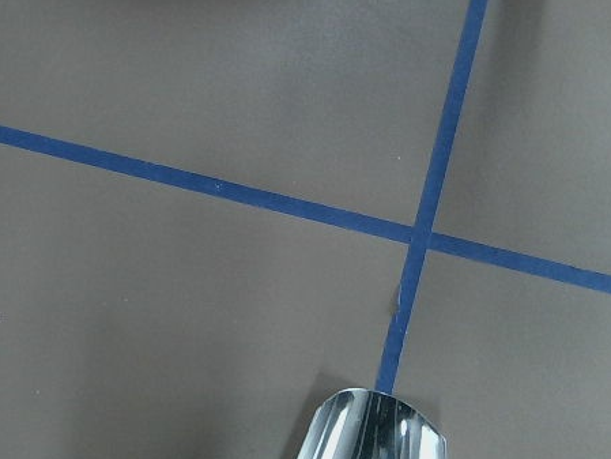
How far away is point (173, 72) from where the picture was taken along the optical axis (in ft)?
1.184

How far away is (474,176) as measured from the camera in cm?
36.5

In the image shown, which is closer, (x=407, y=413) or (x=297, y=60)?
(x=407, y=413)

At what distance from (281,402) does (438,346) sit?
0.093m

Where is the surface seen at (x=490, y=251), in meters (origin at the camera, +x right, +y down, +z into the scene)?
(0.103, 0.012, 0.361)

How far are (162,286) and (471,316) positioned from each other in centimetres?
17.3

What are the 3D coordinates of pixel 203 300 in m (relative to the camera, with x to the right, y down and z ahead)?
(-0.057, 0.040, 0.349)

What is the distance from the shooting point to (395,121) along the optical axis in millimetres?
365

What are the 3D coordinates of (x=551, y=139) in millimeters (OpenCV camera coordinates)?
(139, -51, 369)

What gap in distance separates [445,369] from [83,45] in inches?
10.86

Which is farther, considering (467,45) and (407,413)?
(467,45)

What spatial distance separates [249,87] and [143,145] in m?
0.069

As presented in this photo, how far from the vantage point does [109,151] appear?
35.4cm

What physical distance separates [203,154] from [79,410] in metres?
0.159

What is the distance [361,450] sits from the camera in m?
0.328

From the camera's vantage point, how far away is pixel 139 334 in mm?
345

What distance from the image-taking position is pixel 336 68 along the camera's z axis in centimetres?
36.7

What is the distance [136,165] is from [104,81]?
53 millimetres

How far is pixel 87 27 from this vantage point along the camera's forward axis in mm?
361

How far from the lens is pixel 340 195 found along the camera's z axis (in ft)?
1.178

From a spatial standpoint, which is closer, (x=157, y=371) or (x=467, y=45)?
(x=157, y=371)
